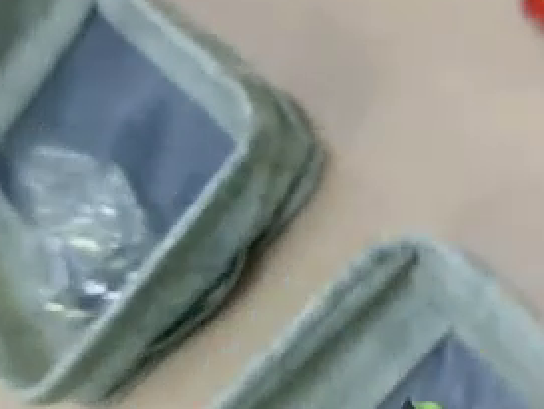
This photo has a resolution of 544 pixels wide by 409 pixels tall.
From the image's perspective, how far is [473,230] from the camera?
368mm

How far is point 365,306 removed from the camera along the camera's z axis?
341 millimetres

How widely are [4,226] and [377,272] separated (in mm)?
317

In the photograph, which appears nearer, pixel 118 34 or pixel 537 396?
pixel 537 396

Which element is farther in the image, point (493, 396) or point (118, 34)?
point (118, 34)

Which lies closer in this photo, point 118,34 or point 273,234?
point 273,234

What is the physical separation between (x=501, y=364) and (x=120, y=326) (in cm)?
19.9

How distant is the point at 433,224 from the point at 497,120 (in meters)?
0.065

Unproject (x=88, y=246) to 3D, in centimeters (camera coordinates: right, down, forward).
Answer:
(-12.3, 2.8, 47.7)

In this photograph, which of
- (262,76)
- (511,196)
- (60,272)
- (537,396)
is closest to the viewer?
(537,396)

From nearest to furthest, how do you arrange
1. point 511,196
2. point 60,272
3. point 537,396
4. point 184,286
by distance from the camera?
1. point 537,396
2. point 511,196
3. point 184,286
4. point 60,272

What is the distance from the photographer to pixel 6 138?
54.5 cm

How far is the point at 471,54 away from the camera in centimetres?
39.2

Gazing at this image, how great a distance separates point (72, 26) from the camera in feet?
1.764

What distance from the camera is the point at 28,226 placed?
512 millimetres

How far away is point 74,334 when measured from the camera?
1.520 ft

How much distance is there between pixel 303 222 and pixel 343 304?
9.5 cm

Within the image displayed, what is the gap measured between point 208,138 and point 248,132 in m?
0.103

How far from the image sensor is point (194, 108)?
0.464m

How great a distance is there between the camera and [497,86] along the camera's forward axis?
380mm

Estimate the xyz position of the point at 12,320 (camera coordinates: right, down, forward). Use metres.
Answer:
(-0.173, 0.077, 0.462)

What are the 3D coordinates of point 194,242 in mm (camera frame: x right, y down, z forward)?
(-40, 20, 374)

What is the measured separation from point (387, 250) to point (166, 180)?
19.2 centimetres
